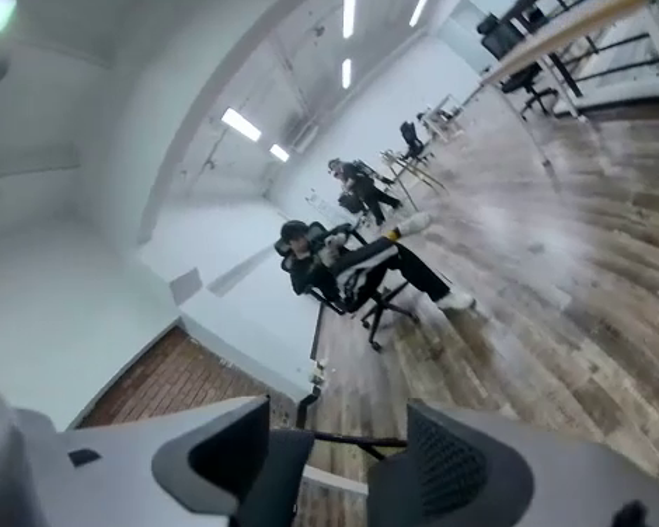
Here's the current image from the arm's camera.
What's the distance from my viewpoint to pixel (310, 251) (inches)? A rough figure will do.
Roughly 67 in.
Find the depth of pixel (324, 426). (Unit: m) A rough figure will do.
Pixel (324, 426) sits about 1.35 m away.
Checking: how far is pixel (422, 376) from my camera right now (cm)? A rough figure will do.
Roughly 101 cm from the viewpoint.
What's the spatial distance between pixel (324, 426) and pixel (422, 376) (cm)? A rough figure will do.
About 93 cm apart.
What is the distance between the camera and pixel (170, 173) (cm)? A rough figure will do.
I'd say 148 cm.
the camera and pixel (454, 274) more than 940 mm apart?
Yes
